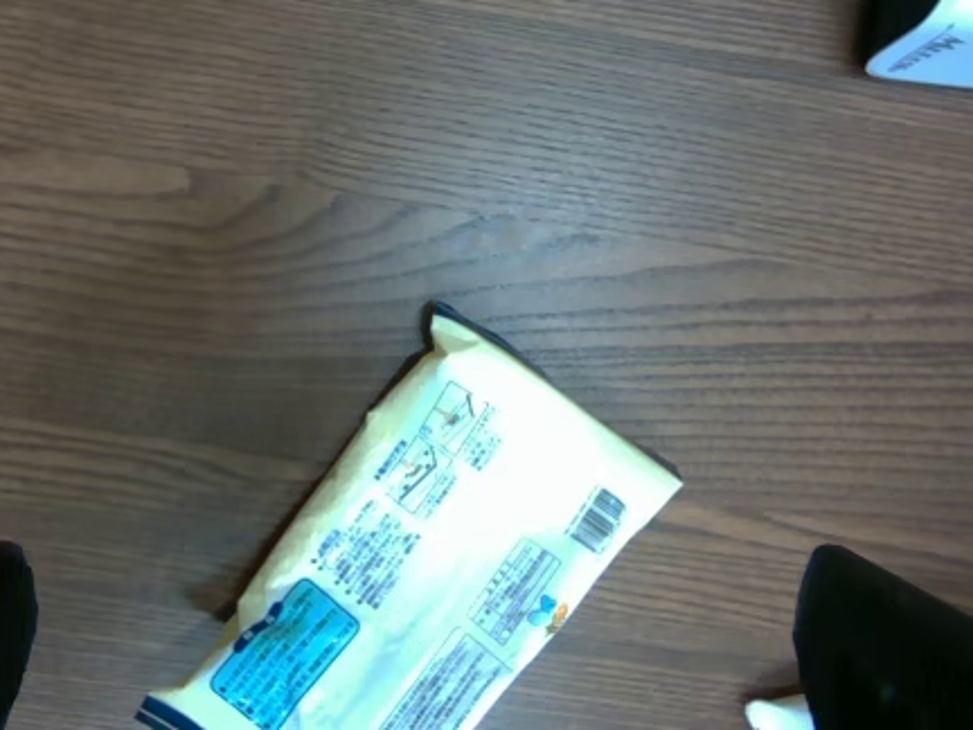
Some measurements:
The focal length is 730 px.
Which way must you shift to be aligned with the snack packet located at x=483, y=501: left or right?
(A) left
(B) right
B
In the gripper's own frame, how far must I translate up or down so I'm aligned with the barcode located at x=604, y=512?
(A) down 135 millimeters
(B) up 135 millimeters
A
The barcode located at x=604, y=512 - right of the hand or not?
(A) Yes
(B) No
A
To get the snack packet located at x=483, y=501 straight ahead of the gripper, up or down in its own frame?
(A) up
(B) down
B
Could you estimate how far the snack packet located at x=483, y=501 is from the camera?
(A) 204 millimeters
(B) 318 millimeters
B
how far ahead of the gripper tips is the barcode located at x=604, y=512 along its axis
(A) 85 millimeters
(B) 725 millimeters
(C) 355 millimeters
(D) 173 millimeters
D
